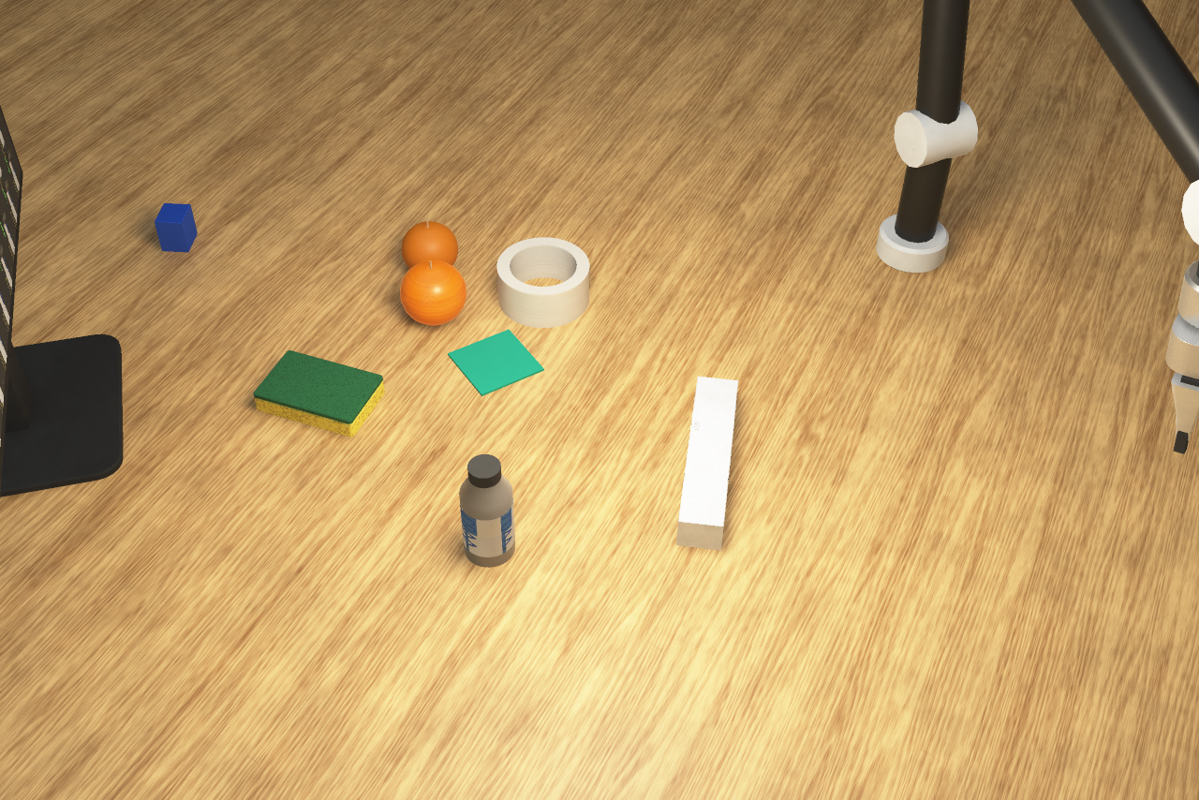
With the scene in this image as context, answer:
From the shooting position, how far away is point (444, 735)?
3.740 ft

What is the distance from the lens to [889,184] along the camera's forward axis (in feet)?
5.686

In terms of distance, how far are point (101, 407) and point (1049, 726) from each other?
976 mm

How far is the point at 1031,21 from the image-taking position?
2048 mm

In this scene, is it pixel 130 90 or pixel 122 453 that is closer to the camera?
pixel 122 453

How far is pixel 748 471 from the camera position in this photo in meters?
1.365

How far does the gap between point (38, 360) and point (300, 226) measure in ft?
1.155

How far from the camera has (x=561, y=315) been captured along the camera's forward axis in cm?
151.4

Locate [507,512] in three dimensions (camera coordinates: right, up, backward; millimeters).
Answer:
(-84, -103, -1233)

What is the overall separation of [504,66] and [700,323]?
2.020 ft

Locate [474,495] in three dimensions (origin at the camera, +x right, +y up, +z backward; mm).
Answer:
(-112, -86, -1215)

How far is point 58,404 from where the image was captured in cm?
140.9

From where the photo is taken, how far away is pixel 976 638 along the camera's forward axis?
4.001 ft

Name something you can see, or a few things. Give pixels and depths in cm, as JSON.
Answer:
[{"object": "bottle", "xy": [487, 513], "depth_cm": 121.9}, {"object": "block", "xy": [176, 228], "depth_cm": 158.8}]

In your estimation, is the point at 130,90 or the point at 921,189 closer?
the point at 921,189

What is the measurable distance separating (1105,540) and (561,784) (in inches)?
22.99

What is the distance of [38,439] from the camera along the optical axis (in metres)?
1.371

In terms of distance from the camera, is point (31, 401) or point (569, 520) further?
point (31, 401)
